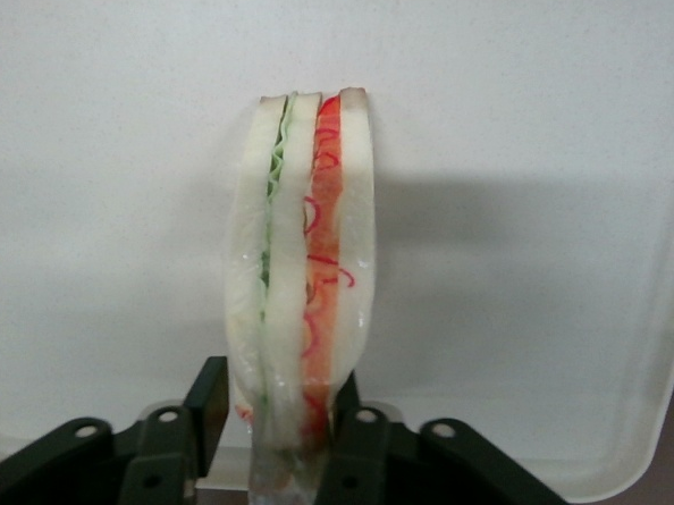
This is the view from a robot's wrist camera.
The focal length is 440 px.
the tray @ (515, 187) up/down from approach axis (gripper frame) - Up 2.7 inches
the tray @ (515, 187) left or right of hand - Right
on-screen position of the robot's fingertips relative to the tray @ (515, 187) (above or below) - Below
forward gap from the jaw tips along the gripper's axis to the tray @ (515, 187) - 1.9 inches
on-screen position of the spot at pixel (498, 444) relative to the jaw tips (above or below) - Below
